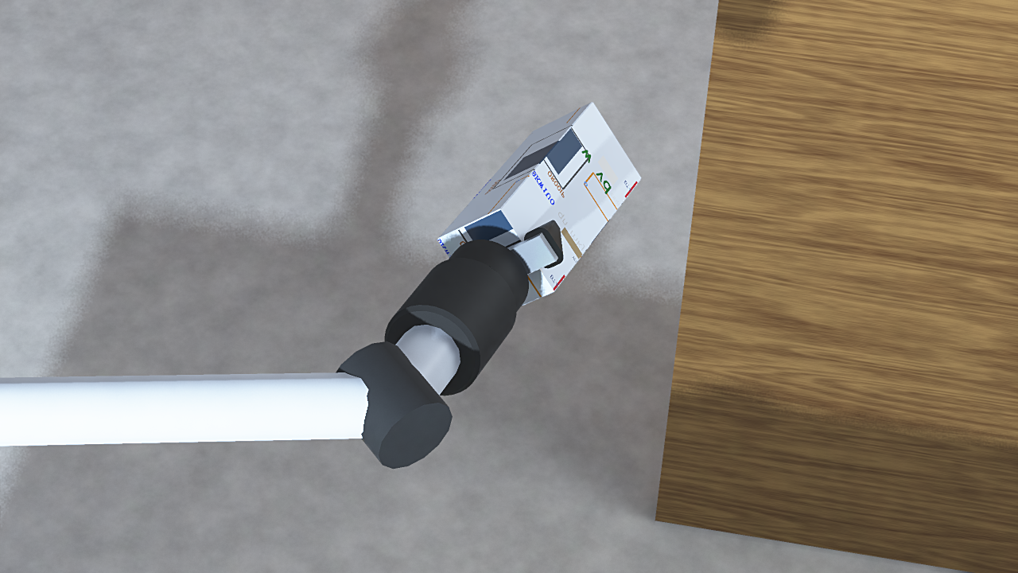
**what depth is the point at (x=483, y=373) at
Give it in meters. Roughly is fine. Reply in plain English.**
Roughly 3.3 m.

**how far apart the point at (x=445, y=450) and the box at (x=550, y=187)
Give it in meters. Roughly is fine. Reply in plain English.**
Somewhere around 1.5 m.

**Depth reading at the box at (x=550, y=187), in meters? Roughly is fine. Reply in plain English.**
1.7 m or so.

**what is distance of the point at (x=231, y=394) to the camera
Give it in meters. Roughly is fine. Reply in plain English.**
The depth is 1.5 m.

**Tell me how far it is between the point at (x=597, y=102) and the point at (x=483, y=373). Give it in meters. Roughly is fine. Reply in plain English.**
They're about 0.6 m apart.

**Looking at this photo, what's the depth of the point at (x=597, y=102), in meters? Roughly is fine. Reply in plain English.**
About 3.6 m from the camera.

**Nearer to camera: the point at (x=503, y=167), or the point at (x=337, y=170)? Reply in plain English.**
The point at (x=503, y=167) is closer to the camera.

